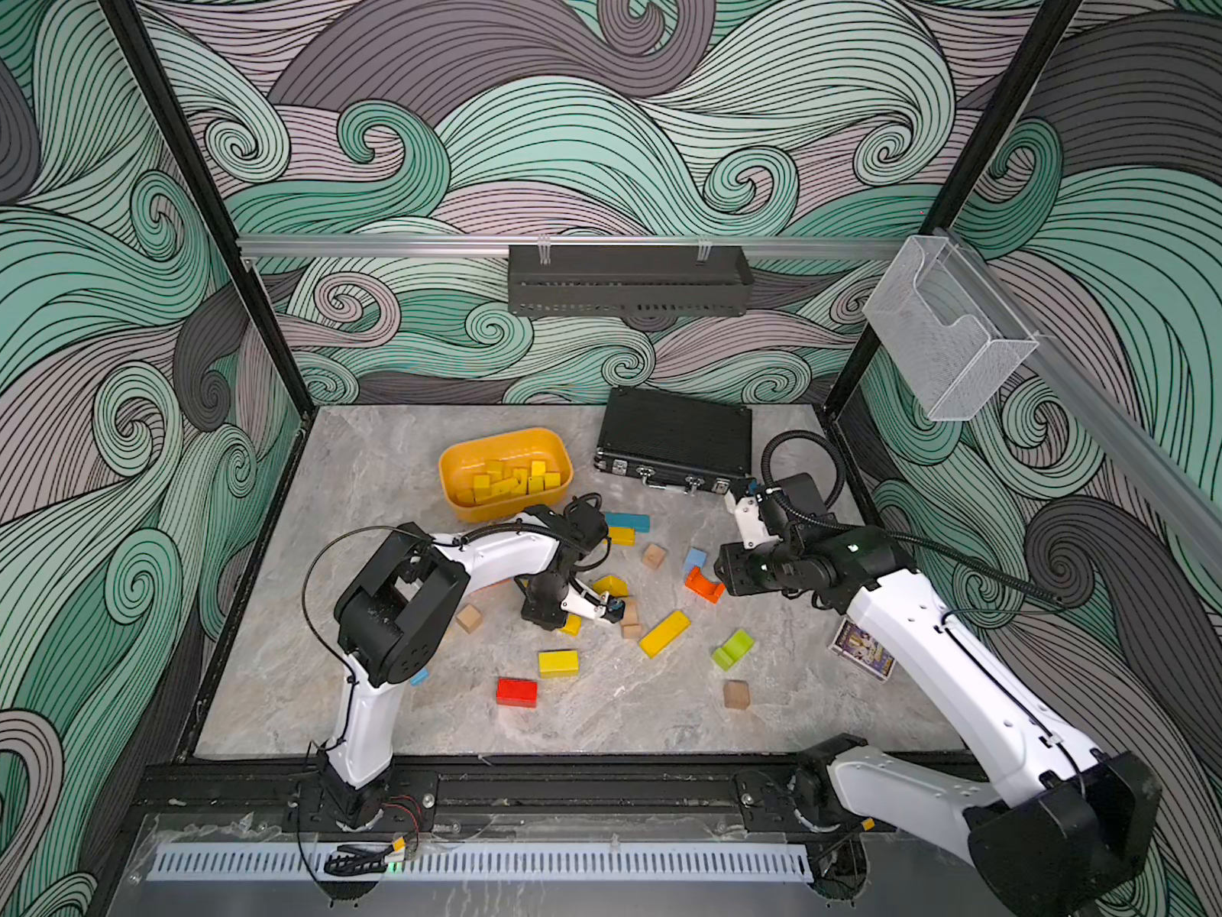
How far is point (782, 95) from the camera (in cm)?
81.7
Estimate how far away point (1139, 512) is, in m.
0.640
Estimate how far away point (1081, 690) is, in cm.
70.7
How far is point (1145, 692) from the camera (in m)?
0.636
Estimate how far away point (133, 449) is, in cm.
75.9
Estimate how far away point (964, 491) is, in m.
0.907
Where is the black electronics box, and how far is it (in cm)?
(638, 427), 115.3 cm
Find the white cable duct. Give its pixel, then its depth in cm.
(739, 861), 71.4 cm
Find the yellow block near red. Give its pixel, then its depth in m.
(550, 664), 0.848 m
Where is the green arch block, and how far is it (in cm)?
(731, 652), 86.7 cm
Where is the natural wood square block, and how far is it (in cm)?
(653, 555), 97.3 cm
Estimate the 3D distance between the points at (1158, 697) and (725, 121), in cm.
90.0
